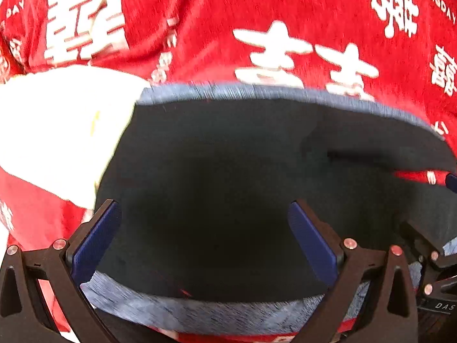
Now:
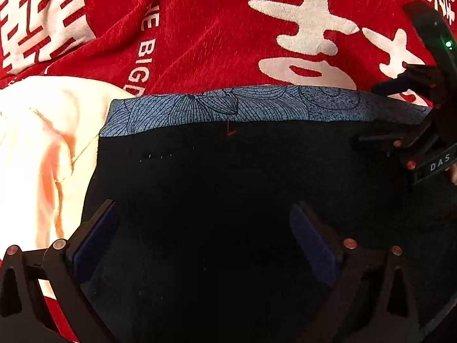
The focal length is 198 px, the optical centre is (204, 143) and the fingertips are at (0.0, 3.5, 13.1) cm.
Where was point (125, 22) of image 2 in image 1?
[152, 39]
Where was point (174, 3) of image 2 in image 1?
[186, 29]
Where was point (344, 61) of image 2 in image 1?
[298, 71]
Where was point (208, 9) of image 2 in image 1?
[208, 35]
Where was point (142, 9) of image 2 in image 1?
[164, 31]
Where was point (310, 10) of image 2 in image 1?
[274, 36]
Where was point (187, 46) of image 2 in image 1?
[192, 59]
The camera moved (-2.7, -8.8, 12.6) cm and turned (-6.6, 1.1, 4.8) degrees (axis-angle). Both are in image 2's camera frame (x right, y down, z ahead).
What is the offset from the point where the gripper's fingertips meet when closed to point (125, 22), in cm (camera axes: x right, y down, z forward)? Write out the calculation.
Match in image 1: (152, 39)
Lens distortion: too large to triangulate
Depth ~ 23.9 cm
Right of the camera ~ -11.7 cm
Down from the camera ~ -18.1 cm
Offset = (right, down, depth) - fingertips = (-11.7, -18.1, 23.9) - (0.0, 3.5, 13.1) = (-11.7, -21.6, 10.8) cm
Would the fingertips close on that exact spot? no
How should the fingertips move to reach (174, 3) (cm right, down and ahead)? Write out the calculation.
Match in image 1: (186, 29)
Lens distortion: too large to triangulate
Depth ~ 23.2 cm
Right of the camera ~ -4.3 cm
Down from the camera ~ -20.3 cm
Offset = (right, down, depth) - fingertips = (-4.3, -20.3, 23.2) - (0.0, 3.5, 13.1) = (-4.3, -23.8, 10.1) cm
Would the fingertips close on that exact spot? no
